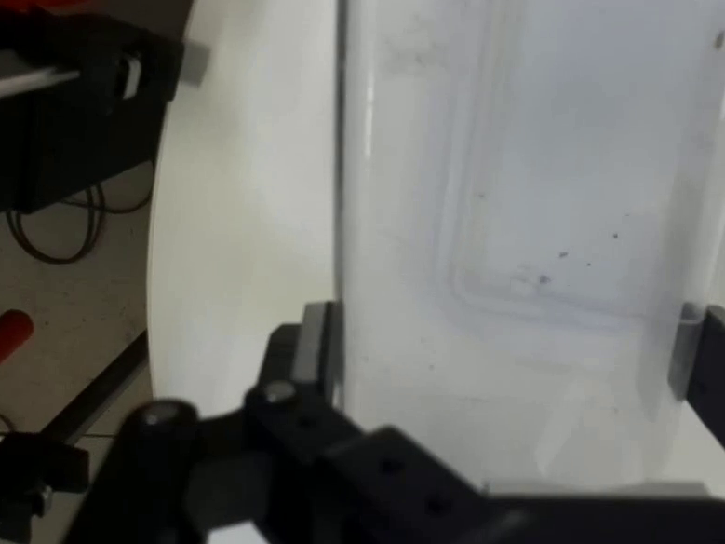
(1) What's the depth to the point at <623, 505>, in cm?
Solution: 9.5 cm.
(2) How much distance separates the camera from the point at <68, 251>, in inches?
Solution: 51.5 in.
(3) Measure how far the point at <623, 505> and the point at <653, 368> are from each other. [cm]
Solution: 13.6 cm.
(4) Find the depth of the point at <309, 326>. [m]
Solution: 0.145 m.
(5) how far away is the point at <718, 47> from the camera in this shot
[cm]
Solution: 18.3 cm.
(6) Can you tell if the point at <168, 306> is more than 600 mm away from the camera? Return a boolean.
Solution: False
